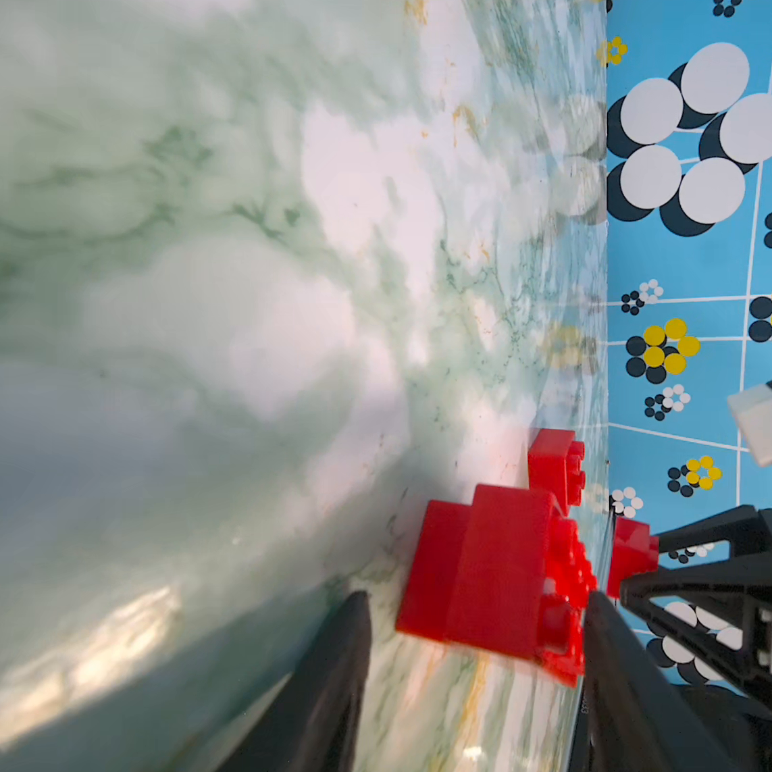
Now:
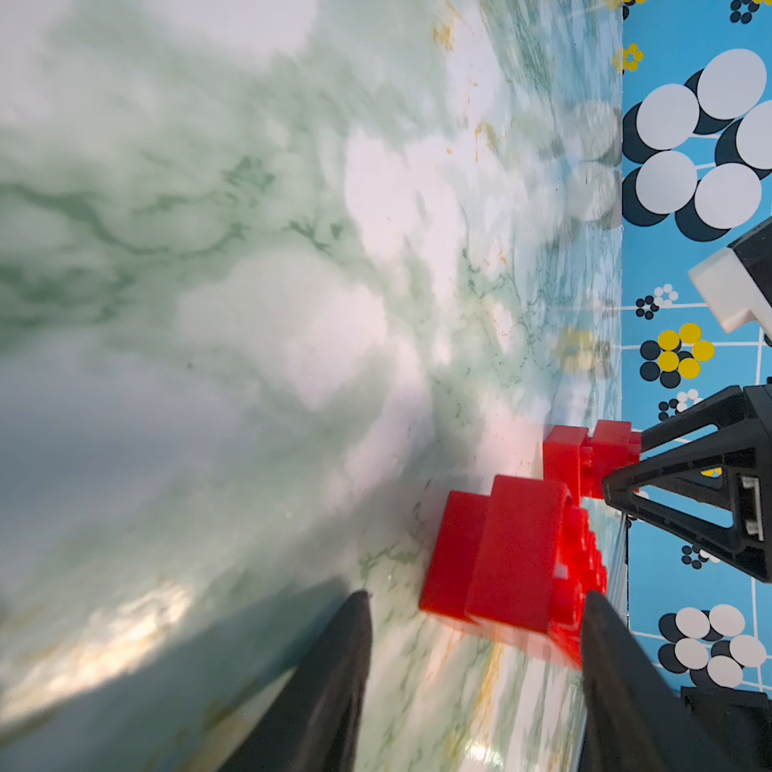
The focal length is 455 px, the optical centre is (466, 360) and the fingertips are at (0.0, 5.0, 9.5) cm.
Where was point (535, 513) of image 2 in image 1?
[521, 525]
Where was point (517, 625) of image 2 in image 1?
[502, 650]
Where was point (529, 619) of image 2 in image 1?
[516, 644]
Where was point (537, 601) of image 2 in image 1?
[524, 623]
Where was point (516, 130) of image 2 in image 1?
[497, 116]
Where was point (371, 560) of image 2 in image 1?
[340, 583]
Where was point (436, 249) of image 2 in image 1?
[411, 240]
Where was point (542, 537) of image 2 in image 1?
[529, 552]
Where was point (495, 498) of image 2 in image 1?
[477, 509]
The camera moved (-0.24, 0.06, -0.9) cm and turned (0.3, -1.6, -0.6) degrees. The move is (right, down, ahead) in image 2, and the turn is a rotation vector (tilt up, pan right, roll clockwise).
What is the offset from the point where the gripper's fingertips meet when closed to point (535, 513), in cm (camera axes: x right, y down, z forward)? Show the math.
Match in image 1: (521, 525)
Lens distortion: small
With the camera's turn undone = (521, 525) rotated by (-0.3, 1.6, 0.6) degrees = (532, 529)
Shift in y = 529 - 513 = 16 px
Pixels from centre = 529 - 360 = 169 px
Depth = (focal length × move down - pixels from centre × move ahead) / shift = (455 × 0.06 - 169 × (-0.9)) / 16 = (27.3 - (-152.1)) / 16 = 179.4 / 16 = 11.2 cm
Right of the camera ≈ 1.7 cm
Down from the camera ≈ 3.5 cm
From the fingertips = (right, down, depth) - fingertips = (1.7, 3.5, 11.2) - (0.0, 5.0, 9.5) = (1.7, -1.5, 1.7) cm
Between the fingers? no
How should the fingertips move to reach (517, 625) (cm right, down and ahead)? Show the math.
Match in image 1: (502, 650)
Lens distortion: small
With the camera's turn undone = (502, 650) rotated by (-0.3, 1.6, 0.6) degrees = (512, 655)
Shift in y = 655 - 625 = 30 px
Pixels from centre = 655 - 360 = 295 px
Depth = (focal length × move down - pixels from centre × move ahead) / shift = (455 × 0.06 - 295 × (-0.9)) / 30 = (27.3 - (-265.5)) / 30 = 292.8 / 30 = 9.8 cm
Right of the camera ≈ 1.1 cm
Down from the camera ≈ 5.3 cm
From the fingertips = (right, down, depth) - fingertips = (1.1, 5.3, 9.8) - (0.0, 5.0, 9.5) = (1.1, 0.3, 0.3) cm
Between the fingers? yes
